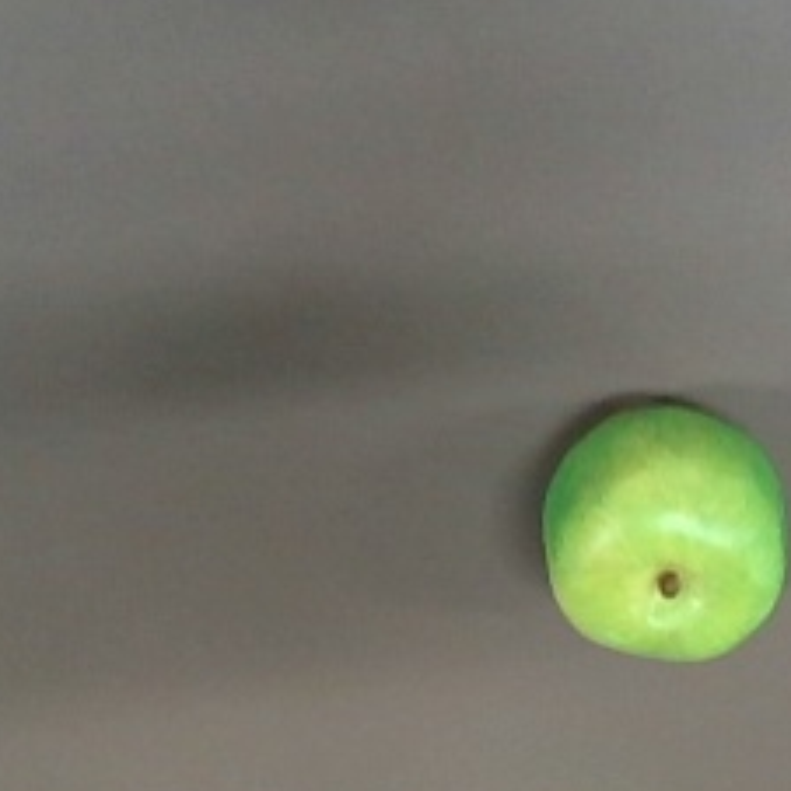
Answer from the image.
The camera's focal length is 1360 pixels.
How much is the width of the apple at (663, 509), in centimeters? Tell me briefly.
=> About 7.7 cm across.
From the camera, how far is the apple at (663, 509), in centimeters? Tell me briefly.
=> Close to 42.3 cm.
